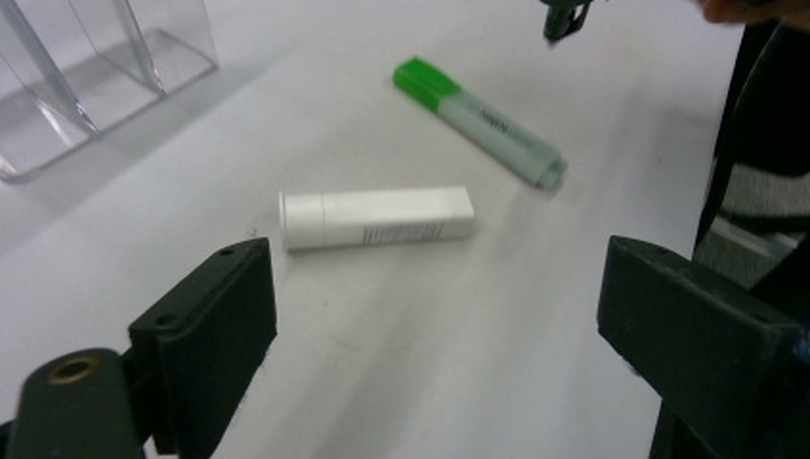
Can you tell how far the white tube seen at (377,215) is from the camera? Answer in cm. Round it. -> 19 cm
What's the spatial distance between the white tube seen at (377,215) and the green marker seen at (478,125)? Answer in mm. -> 97 mm
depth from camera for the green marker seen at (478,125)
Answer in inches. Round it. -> 10 in
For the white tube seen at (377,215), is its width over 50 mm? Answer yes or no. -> No
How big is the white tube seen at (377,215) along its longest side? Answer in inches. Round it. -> 3 in
